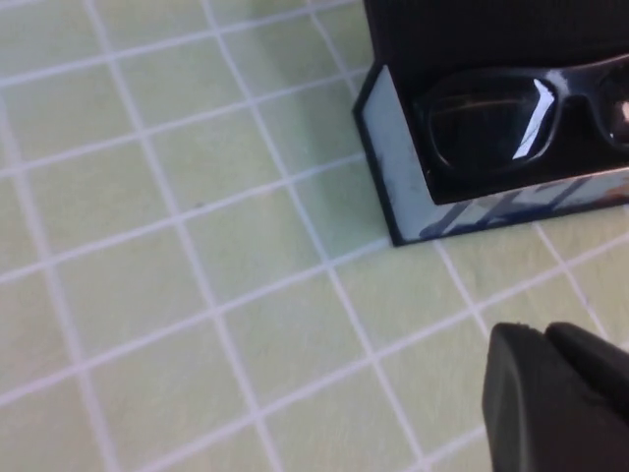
> Let me know whether the case located at (x=398, y=177) is farther from the camera than 10 cm. Yes or no?
yes
> Give me the range from the camera to the point at (x=264, y=435). Measure in centimetres.
Somewhere near 21.3 cm.
> Which of the point at (x=458, y=437) or the point at (x=603, y=368) is the shorter distance from the camera?
The point at (x=603, y=368) is closer.
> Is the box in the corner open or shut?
It looks open, with what's inside in plain view.
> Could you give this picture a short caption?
Dark sunglasses resting in a black box on a pale tiled surface.
> Distance to the point at (x=562, y=32) exceeds distance to the point at (x=66, y=317) by how much (centimetres)?
Just about 3.7 cm.
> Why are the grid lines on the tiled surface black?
They aren't black; the lines between the tiles are a pale, whitish colour.
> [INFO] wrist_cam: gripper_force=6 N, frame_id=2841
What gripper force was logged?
The logged gripper force was 6 N.
